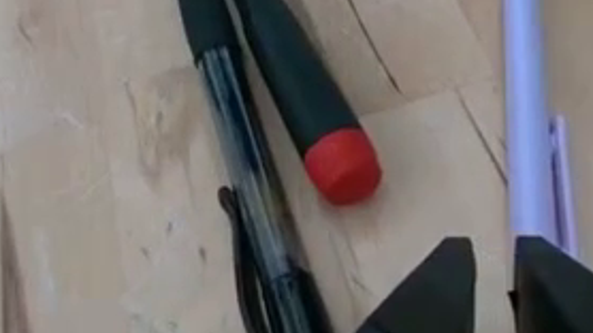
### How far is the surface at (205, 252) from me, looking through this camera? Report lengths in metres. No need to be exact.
About 0.15 metres.

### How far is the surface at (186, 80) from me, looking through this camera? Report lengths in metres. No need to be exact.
About 0.17 metres.

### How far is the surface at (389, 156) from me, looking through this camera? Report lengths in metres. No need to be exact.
About 0.15 metres.

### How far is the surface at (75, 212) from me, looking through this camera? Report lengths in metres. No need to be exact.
About 0.16 metres.

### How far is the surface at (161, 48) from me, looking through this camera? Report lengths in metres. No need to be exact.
About 0.18 metres.

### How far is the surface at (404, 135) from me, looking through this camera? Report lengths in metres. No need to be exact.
About 0.15 metres.

